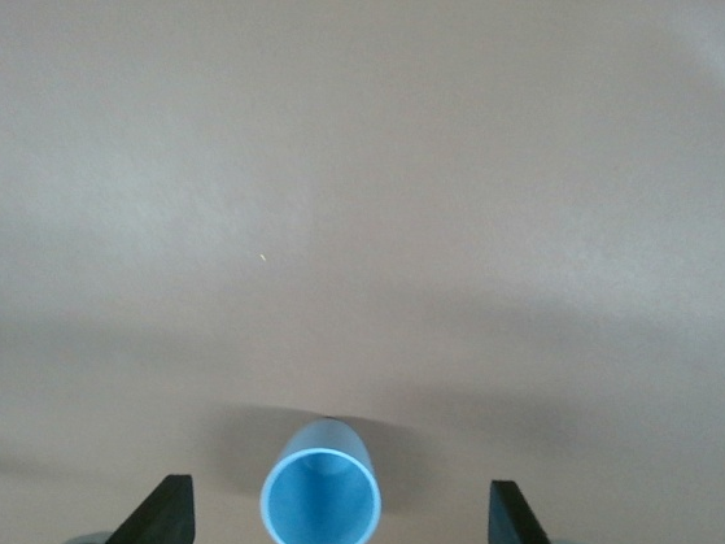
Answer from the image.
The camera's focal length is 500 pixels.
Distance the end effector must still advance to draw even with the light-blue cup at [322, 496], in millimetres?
235 millimetres
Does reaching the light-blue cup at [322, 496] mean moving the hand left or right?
left
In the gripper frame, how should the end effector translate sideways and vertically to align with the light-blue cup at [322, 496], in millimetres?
left: 32 millimetres, then down: 104 millimetres
